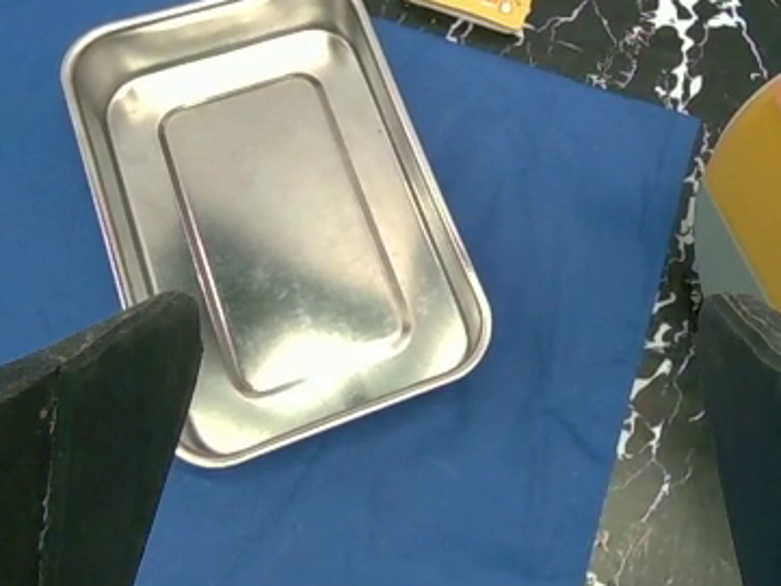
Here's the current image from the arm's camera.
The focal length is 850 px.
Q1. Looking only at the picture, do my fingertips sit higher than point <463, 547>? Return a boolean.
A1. True.

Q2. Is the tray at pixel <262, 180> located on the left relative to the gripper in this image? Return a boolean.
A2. True

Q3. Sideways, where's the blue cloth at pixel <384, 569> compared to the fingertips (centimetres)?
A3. Centering the tool tip on the blue cloth at pixel <384, 569> calls for a sideways translation of 4.2cm left.

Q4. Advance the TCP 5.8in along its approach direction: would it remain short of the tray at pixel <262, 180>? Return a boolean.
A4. True

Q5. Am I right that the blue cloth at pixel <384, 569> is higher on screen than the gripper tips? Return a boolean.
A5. False.

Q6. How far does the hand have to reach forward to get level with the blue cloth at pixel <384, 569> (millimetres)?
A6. Along where the gripper points, the separation between its tips and the blue cloth at pixel <384, 569> is 42mm.

